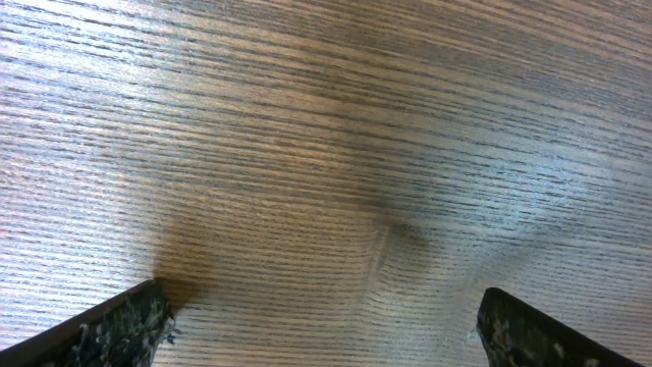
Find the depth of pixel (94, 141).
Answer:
That's 83 millimetres.
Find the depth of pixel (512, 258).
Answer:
That's 115 millimetres.
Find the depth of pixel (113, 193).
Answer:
That's 88 millimetres.
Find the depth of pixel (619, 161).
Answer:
That's 110 millimetres.
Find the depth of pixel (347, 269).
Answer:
That's 106 millimetres.
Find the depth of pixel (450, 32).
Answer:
That's 89 millimetres.
